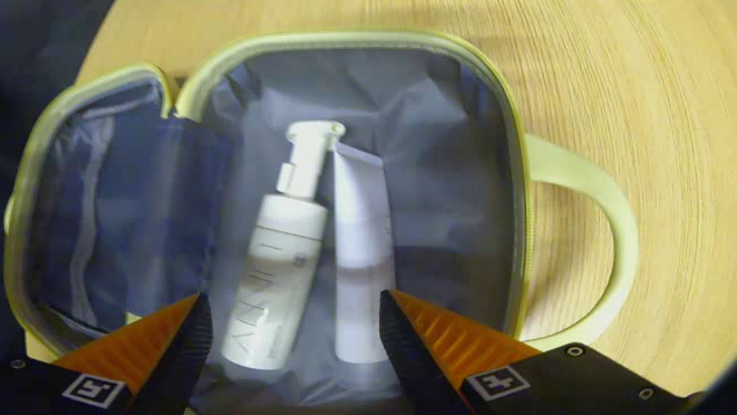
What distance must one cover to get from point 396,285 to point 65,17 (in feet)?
2.27

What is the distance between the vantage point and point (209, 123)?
8.99 inches

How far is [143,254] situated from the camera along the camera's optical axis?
19.4cm

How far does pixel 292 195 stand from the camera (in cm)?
21.7

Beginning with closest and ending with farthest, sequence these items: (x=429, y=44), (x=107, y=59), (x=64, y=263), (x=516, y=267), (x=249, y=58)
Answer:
(x=516, y=267), (x=429, y=44), (x=249, y=58), (x=64, y=263), (x=107, y=59)

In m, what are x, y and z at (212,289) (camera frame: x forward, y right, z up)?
(0.236, -0.108, -0.071)

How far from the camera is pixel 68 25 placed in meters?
0.39

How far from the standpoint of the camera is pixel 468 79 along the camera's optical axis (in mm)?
192

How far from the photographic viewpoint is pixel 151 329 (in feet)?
0.36

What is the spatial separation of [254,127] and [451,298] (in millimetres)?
199

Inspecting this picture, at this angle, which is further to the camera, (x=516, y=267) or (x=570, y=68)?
(x=570, y=68)

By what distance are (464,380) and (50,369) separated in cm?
11.6

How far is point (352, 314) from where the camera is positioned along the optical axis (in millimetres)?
204

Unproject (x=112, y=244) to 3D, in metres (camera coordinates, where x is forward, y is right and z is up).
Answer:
(0.244, -0.209, -0.046)

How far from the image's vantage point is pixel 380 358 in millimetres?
201

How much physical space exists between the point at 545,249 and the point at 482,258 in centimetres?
6.1

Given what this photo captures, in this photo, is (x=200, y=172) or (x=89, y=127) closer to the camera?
(x=200, y=172)

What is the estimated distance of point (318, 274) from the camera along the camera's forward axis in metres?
0.23

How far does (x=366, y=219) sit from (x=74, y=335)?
28.0 cm

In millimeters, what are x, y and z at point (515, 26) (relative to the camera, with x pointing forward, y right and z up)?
(252, 137, 163)

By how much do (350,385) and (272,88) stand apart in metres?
0.25

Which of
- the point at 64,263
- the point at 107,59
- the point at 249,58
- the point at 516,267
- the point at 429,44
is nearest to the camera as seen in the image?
the point at 516,267

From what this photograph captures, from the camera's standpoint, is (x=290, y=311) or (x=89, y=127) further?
(x=89, y=127)
